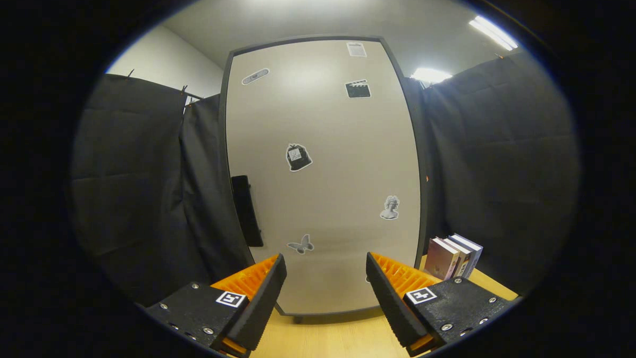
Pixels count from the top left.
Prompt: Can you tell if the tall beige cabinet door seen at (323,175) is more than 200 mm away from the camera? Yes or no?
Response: Yes

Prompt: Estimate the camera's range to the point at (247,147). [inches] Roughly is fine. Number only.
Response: 12

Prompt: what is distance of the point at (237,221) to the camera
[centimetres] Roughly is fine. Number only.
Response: 30

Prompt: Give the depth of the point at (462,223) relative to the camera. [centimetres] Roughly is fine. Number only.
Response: 69

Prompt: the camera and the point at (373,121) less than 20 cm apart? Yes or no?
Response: No

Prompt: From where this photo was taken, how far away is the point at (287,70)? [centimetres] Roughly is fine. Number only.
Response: 29

